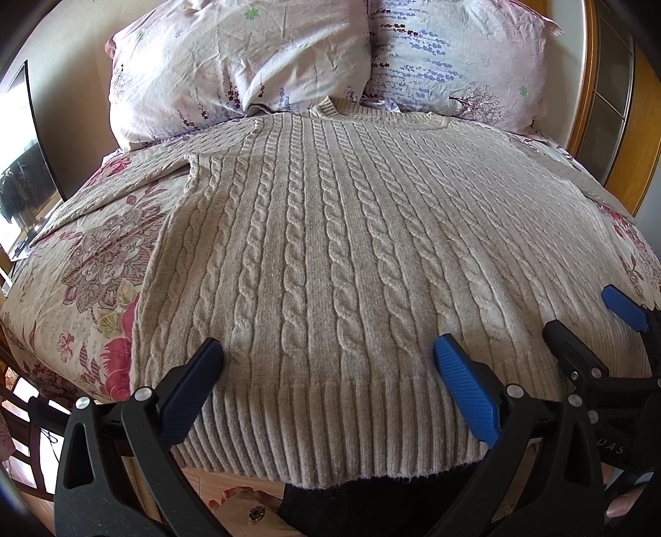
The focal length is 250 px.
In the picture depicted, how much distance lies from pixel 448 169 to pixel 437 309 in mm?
176

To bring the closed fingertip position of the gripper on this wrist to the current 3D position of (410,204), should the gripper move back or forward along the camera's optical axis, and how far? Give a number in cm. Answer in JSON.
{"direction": "forward", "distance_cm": 4.9}

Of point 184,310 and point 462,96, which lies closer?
point 184,310

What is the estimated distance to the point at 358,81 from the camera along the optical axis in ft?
1.111

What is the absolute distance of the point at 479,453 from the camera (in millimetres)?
72

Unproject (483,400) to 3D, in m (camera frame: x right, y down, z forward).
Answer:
(0.049, 0.041, 0.061)

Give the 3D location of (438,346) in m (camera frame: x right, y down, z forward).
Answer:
(0.048, 0.034, 0.100)

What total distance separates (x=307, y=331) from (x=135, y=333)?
9.7cm

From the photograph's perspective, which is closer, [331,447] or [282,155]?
[331,447]

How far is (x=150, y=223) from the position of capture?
185 mm

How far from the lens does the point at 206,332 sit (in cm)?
11.3

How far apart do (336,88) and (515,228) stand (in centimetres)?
34.3

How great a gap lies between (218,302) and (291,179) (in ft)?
0.412

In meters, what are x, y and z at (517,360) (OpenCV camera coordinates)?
(0.092, 0.044, 0.093)

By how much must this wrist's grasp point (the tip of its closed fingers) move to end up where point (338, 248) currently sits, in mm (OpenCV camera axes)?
(6, -47, 18)

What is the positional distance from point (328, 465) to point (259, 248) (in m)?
0.122

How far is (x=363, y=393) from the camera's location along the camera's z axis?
0.304ft

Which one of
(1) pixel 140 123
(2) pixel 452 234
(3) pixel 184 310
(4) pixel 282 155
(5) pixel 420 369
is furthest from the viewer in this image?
(1) pixel 140 123

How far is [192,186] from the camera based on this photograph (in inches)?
7.74

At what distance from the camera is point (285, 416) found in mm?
88

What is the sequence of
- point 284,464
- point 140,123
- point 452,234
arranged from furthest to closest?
point 140,123, point 452,234, point 284,464

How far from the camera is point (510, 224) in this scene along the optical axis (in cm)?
16.7

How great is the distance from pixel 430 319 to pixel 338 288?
4.9cm

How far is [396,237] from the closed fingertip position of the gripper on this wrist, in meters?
0.072

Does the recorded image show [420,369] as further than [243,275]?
No

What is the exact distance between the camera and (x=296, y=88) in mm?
333

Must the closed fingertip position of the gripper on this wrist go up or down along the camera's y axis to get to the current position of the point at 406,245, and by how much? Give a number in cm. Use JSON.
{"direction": "up", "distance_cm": 4.9}
